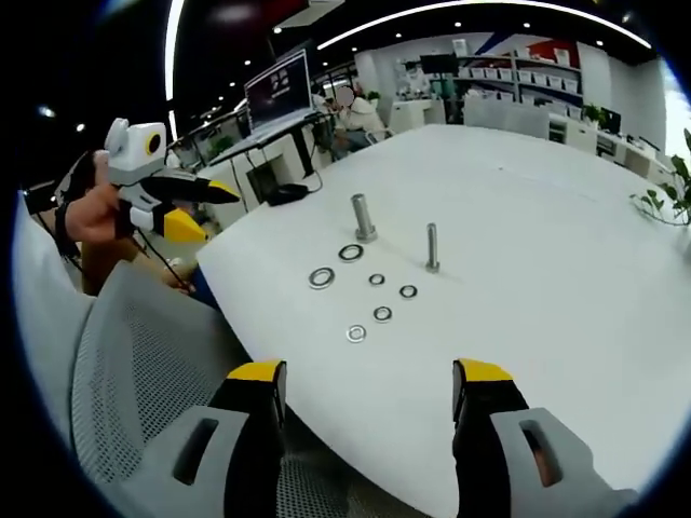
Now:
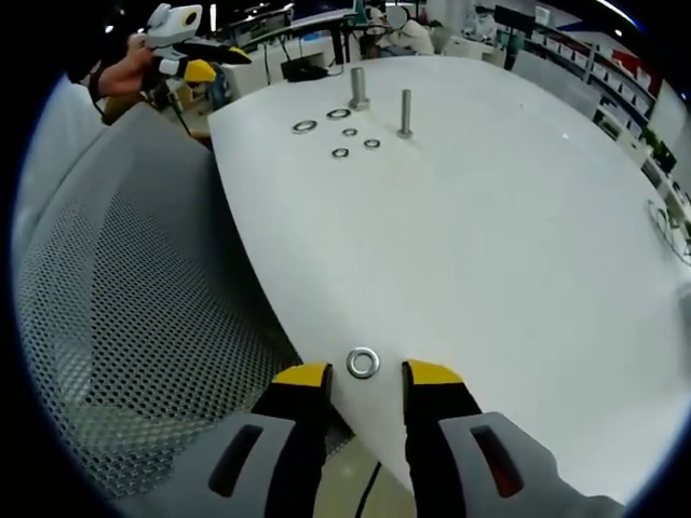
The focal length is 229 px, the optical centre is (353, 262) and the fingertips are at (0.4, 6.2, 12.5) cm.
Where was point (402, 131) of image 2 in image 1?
[430, 264]
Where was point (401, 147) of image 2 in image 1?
[437, 285]
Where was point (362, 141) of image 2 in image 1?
[396, 291]
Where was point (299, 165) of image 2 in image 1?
[343, 339]
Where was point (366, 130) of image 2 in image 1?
[390, 271]
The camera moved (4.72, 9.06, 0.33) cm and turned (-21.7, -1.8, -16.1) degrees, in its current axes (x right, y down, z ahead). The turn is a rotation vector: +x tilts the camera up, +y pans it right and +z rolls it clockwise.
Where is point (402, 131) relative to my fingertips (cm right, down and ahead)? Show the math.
Match in image 1: (430, 264)
Lens distortion: too large to triangulate
Estimated depth ≈ 23.4 cm
Right of the camera ≈ 5.7 cm
Down from the camera ≈ -15.6 cm
Offset = (right, down, depth) - fingertips = (5.7, -15.6, 23.4) - (0.4, 6.2, 12.5) = (5.3, -21.8, 10.9) cm
Between the fingers? no
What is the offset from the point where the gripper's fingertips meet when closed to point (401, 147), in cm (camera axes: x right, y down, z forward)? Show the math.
Match in image 1: (437, 285)
Lens distortion: too large to triangulate
Estimated depth ≈ 22.6 cm
Right of the camera ≈ 5.2 cm
Down from the camera ≈ -12.8 cm
Offset = (right, down, depth) - fingertips = (5.2, -12.8, 22.6) - (0.4, 6.2, 12.5) = (4.8, -19.0, 10.1) cm
Between the fingers? no
